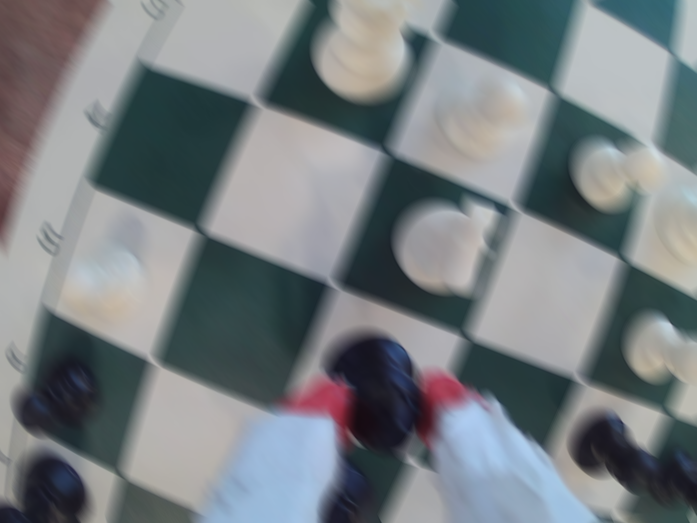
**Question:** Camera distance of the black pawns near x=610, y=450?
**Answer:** 145mm

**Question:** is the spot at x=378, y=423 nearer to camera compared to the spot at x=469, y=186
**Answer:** yes

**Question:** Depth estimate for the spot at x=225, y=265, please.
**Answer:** 152mm

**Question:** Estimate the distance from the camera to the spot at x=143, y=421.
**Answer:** 151mm

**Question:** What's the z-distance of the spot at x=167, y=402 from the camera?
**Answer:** 151mm

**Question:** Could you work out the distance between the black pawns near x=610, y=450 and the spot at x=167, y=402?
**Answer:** 123mm

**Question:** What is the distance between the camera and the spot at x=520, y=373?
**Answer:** 156mm

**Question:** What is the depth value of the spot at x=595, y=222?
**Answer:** 157mm

